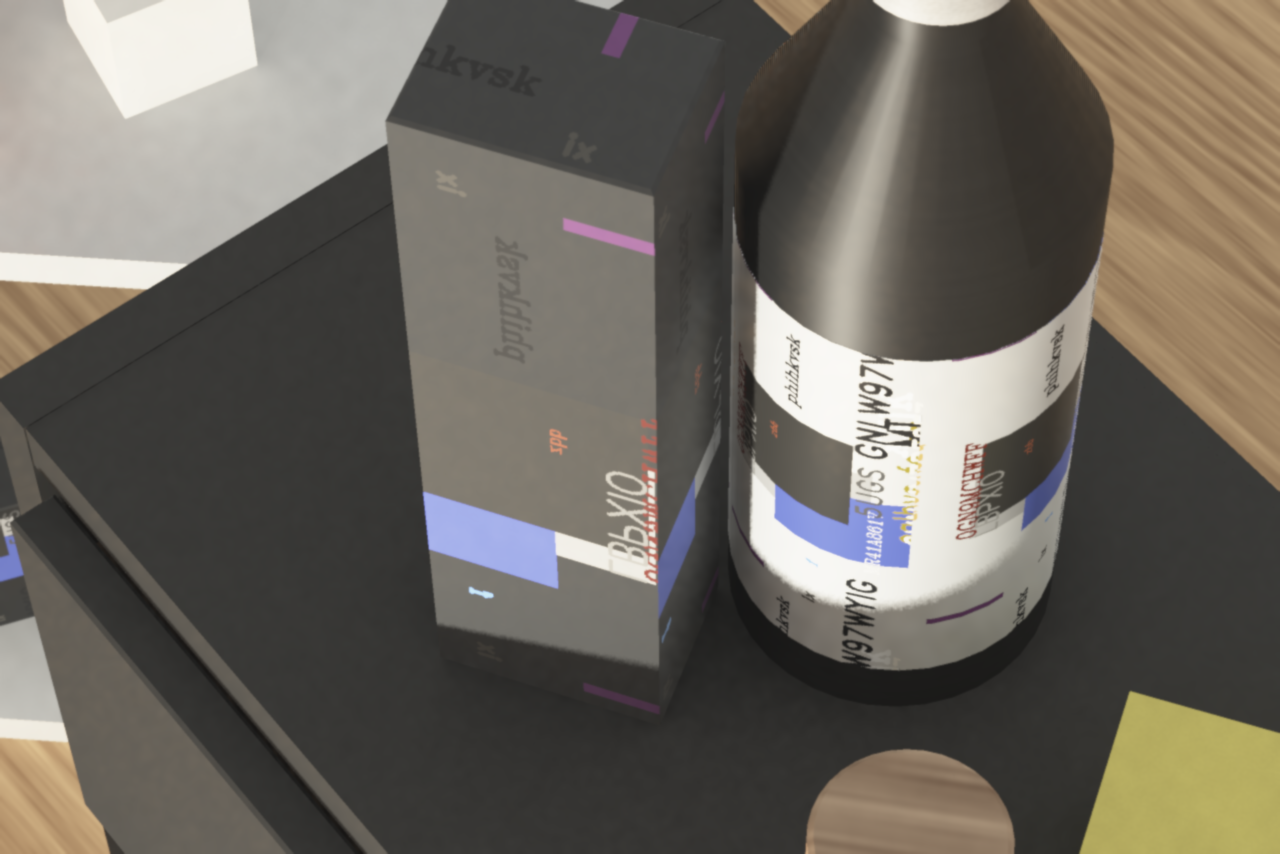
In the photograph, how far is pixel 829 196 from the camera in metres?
0.676

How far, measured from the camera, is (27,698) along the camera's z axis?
149.0 cm

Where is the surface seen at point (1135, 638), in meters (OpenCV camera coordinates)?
(0.105, 0.045, 0.807)

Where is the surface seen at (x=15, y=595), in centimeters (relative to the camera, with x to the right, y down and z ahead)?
(-24.5, 6.6, 149.4)

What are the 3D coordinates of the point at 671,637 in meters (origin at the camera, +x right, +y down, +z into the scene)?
(0.006, 0.043, 0.779)

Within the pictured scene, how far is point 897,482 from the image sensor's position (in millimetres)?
728

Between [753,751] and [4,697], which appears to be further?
[4,697]

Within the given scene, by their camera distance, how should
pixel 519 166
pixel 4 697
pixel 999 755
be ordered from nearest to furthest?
pixel 519 166
pixel 999 755
pixel 4 697

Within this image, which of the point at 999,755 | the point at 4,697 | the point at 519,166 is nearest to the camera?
the point at 519,166

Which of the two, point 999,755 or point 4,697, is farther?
point 4,697

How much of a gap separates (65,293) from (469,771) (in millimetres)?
866

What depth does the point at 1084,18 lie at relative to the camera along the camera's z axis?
5.582ft

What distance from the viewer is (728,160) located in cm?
88.1

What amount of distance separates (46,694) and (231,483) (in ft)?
2.235

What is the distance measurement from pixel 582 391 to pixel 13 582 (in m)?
0.820

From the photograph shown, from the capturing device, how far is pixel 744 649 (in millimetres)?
806

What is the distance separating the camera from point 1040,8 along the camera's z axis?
1.705m

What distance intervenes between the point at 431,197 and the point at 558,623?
133mm

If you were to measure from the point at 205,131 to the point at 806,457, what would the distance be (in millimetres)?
564

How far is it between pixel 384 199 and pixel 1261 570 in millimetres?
217

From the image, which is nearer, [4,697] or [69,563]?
[69,563]

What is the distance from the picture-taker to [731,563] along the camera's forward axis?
805 millimetres

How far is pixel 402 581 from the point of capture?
2.679ft
